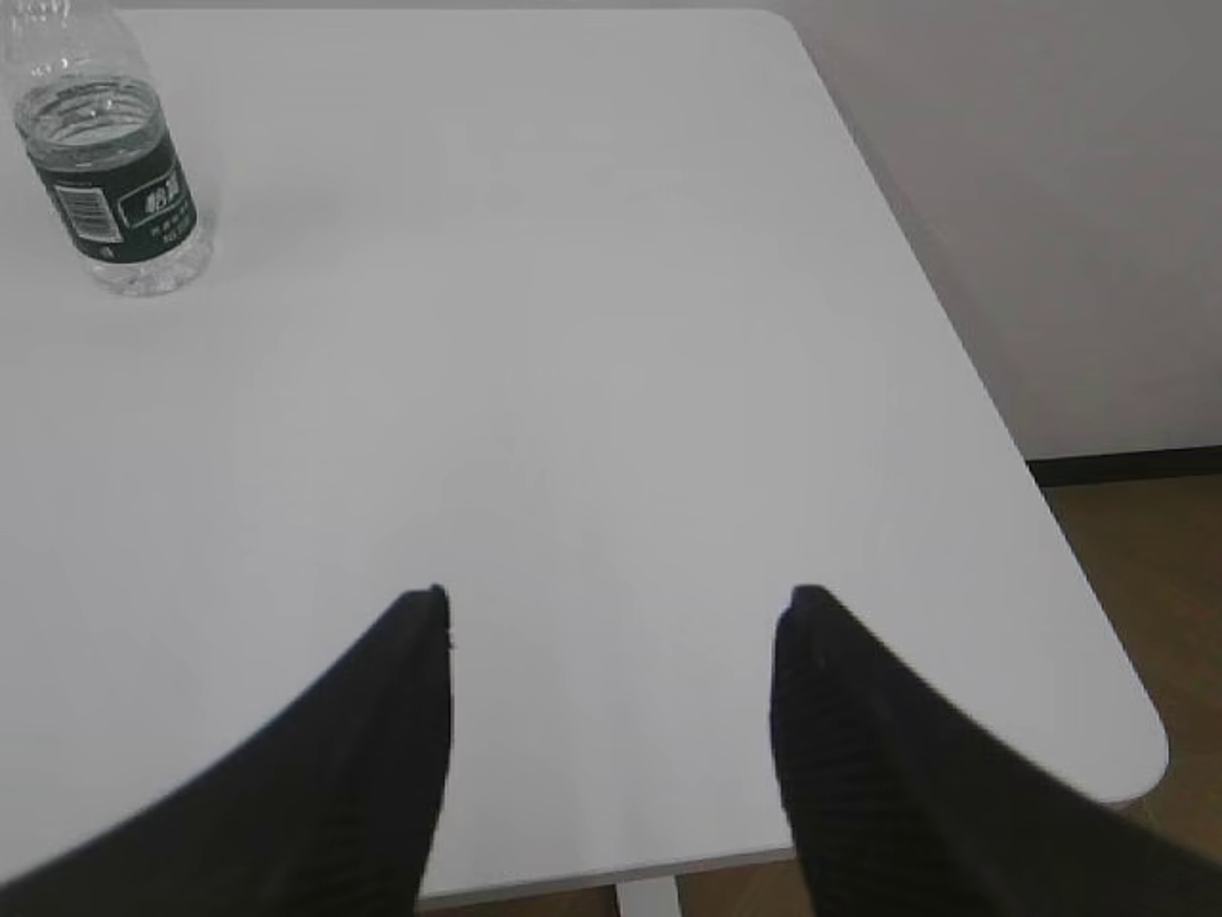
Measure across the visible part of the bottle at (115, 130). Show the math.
Physical size ≈ 6.1 cm
Edge pixels: (35, 171), (163, 107)
Size in the image = √((163 − 35)² + (171 − 107)²) = 143 px
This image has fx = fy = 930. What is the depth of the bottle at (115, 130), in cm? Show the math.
Distance from the camera = focal length × physical size ÷ size in the image = 930 × 6.1 ÷ 143 = 39.7 cm
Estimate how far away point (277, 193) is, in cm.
53.2
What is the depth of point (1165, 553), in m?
1.412
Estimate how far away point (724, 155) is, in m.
0.591
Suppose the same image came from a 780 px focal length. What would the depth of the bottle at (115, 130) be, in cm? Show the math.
Distance from the camera = focal length × physical size ÷ size in the image = 780 × 6.1 ÷ 143 = 33.3 cm
